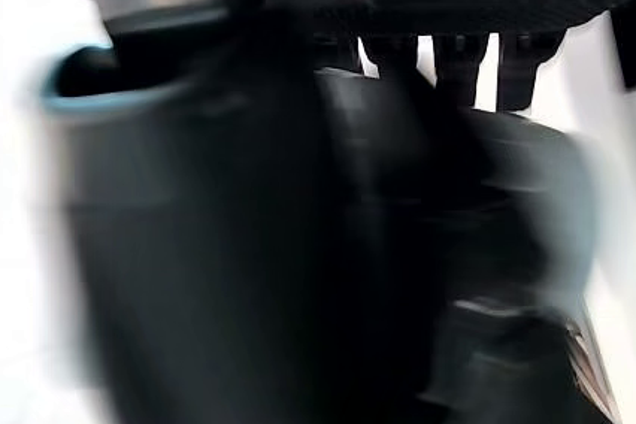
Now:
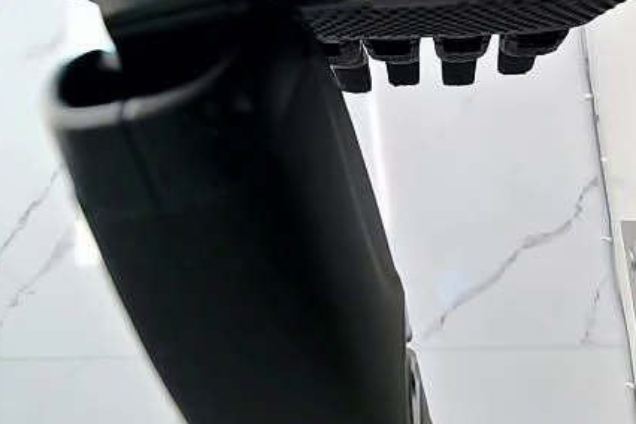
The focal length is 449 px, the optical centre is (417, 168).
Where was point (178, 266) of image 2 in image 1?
on the gripper
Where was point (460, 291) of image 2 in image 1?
hidden
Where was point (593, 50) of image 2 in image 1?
out of view
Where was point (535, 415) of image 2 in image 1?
hidden
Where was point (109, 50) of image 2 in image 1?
on the gripper
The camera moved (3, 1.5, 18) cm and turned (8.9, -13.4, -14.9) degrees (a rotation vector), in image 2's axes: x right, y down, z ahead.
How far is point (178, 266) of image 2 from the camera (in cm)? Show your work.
Match in image 1: it moves with the camera, so can't triangulate
Depth ≈ 5.2 cm
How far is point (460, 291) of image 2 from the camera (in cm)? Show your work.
Match in image 1: hidden, so can't triangulate
Depth ≈ 70.1 cm
